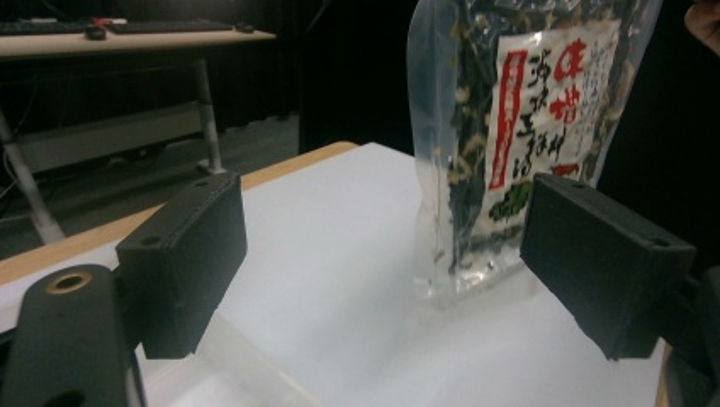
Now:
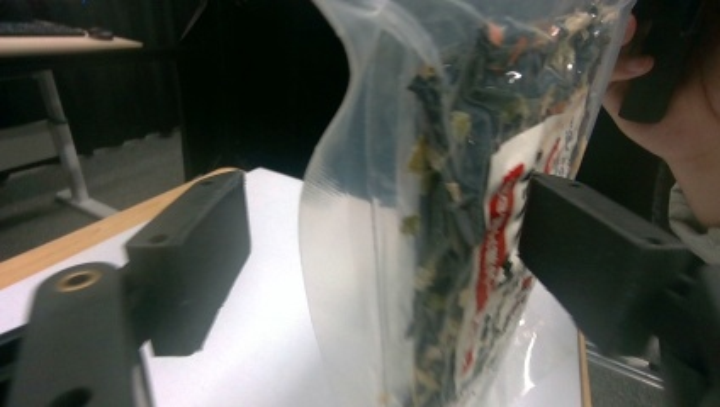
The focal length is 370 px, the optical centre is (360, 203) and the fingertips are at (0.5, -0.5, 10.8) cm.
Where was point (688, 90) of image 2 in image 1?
out of view
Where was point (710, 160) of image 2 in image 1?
out of view
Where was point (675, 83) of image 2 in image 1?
out of view
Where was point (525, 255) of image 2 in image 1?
[588, 162]
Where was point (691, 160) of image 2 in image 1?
out of view
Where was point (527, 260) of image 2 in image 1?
[587, 162]
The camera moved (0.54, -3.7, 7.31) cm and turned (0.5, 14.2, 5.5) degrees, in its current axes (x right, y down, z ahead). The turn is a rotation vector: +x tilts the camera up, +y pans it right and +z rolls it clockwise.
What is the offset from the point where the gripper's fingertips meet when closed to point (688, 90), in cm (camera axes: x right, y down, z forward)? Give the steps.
Match in image 1: out of view, so can't triangulate
Depth by eye ≈ 22.3 cm
Right of the camera ≈ 20.0 cm
Down from the camera ≈ -6.9 cm
From the fingertips = (right, down, depth) - fingertips = (20.0, -6.9, 22.3) - (0.5, -0.5, 10.8) = (19.5, -6.4, 11.5) cm
If I closed now, would that point be between the fingertips? no
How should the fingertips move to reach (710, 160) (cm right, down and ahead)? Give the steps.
Match in image 1: out of view, so can't triangulate
Depth by eye ≈ 23.9 cm
Right of the camera ≈ 22.9 cm
Down from the camera ≈ -2.8 cm
From the fingertips = (right, down, depth) - fingertips = (22.9, -2.8, 23.9) - (0.5, -0.5, 10.8) = (22.4, -2.3, 13.1) cm
If I closed now, would that point be between the fingertips? no
